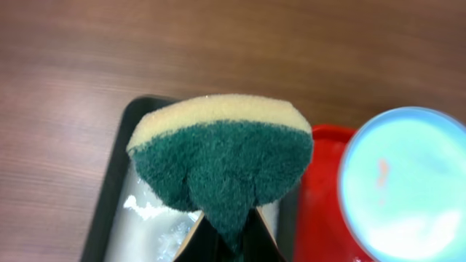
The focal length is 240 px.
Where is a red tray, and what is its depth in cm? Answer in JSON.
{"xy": [325, 243], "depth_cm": 26.3}
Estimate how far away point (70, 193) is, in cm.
24.6
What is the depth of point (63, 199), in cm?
24.4
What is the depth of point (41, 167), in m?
0.249
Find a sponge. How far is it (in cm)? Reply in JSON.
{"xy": [219, 148], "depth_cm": 6.8}
